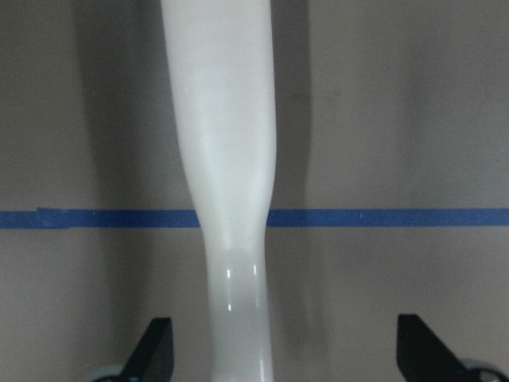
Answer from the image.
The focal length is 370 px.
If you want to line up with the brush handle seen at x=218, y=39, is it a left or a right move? Left.
